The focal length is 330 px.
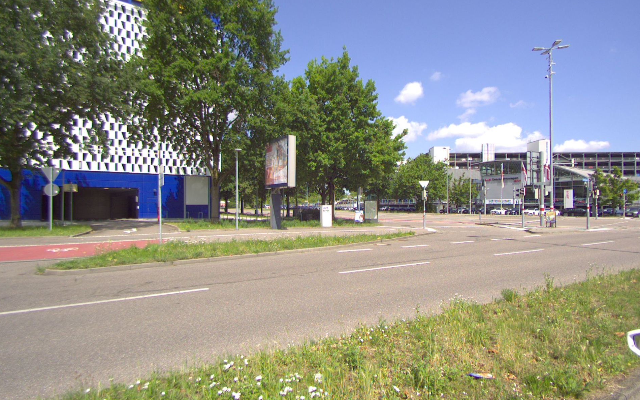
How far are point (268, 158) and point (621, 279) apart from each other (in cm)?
1822

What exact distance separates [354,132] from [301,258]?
19.7 m

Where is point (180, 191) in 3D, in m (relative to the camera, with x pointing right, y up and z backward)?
(-15.24, 0.92, -36.25)

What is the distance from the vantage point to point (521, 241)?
13.9 meters

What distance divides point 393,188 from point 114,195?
53136mm

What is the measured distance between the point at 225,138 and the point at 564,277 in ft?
67.6

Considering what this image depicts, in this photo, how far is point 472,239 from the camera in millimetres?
14929

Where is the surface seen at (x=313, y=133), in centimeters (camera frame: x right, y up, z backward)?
(-52, 523, -2717)

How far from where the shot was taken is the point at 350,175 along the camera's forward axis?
30.9m

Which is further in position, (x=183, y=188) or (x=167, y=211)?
(x=167, y=211)

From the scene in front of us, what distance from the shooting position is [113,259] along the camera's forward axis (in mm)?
8772

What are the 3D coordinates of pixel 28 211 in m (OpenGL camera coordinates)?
(-25.58, -0.98, -29.16)

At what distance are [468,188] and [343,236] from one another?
2131 inches

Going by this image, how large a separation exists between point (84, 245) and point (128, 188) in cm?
2730

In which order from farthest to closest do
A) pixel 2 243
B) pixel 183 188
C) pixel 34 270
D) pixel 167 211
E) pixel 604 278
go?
pixel 167 211, pixel 183 188, pixel 2 243, pixel 34 270, pixel 604 278

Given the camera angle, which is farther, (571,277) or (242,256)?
(242,256)

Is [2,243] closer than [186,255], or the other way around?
[186,255]

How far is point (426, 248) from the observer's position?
11766 mm

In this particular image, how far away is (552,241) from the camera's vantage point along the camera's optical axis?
1421 centimetres

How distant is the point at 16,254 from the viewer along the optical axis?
35.0 ft

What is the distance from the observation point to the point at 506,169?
7526cm

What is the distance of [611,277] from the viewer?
5935 mm

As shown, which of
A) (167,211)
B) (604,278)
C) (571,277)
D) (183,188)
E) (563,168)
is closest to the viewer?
(604,278)
